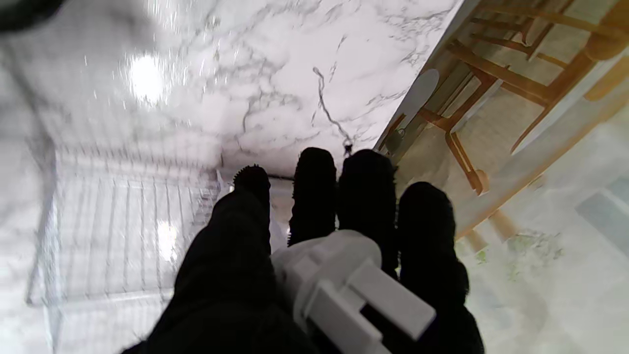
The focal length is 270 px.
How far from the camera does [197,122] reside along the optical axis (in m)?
0.307

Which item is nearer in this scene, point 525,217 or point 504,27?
point 525,217

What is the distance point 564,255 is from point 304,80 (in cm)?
44.1

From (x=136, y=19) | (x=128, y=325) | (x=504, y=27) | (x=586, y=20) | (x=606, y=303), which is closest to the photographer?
(x=136, y=19)

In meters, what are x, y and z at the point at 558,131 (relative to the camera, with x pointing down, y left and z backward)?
(-0.086, -0.378, -0.401)

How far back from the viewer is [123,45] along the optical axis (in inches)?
8.95

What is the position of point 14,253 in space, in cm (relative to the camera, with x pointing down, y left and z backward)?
(8.5, 38.2, -34.0)

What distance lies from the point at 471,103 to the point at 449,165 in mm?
128

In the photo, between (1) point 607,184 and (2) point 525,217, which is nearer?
(1) point 607,184

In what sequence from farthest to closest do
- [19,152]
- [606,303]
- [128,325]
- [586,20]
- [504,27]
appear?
[128,325] → [504,27] → [586,20] → [606,303] → [19,152]

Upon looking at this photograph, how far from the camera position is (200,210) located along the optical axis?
41.6 cm

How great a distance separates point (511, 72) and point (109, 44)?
1.921ft

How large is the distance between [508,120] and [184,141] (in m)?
0.523

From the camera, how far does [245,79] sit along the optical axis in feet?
0.957

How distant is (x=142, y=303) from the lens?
549mm

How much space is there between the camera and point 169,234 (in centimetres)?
42.8

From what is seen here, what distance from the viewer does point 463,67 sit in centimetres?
56.1

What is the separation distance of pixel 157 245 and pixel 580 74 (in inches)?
27.23

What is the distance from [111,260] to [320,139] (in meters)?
0.376

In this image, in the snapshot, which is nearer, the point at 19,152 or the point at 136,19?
the point at 136,19

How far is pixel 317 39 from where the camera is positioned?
0.950ft

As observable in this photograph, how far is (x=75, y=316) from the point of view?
49.0 centimetres

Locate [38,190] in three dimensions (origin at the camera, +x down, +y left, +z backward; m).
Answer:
(0.002, 0.298, -0.291)
